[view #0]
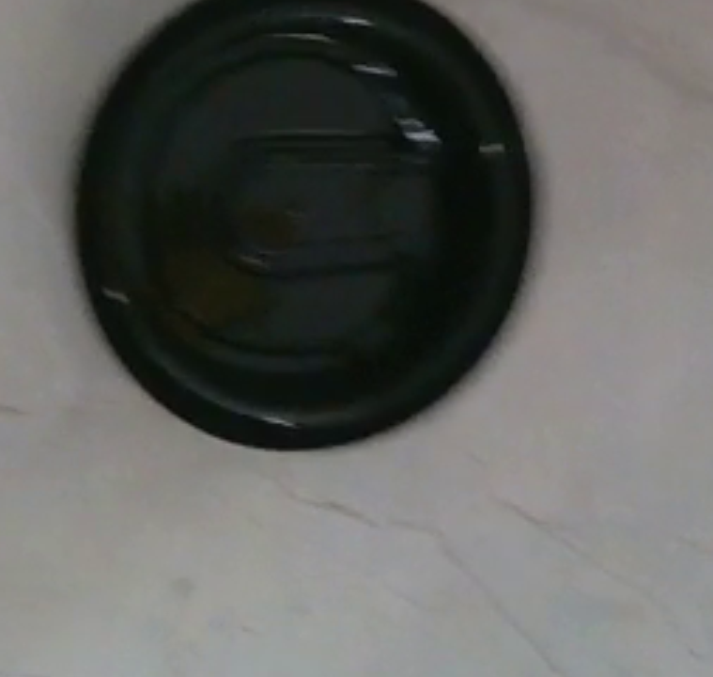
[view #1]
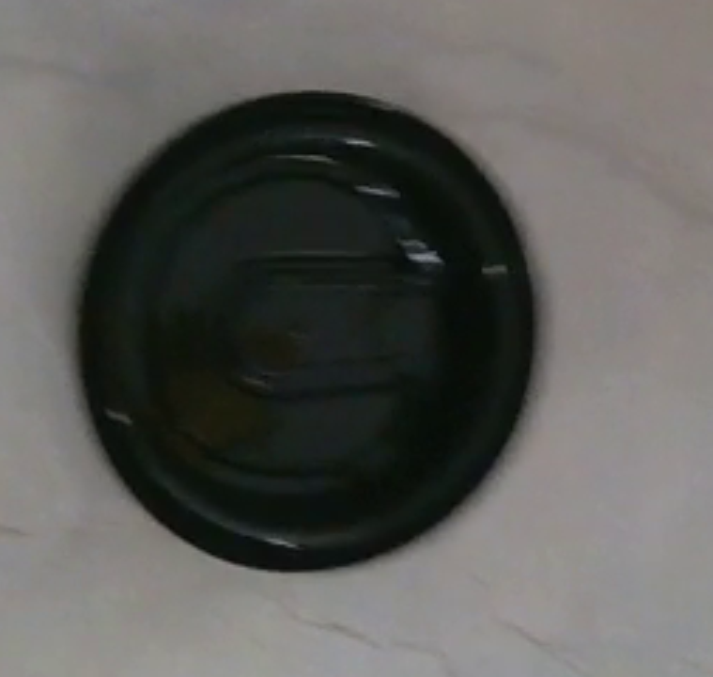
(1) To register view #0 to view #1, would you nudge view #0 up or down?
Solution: down
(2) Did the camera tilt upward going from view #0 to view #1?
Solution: yes
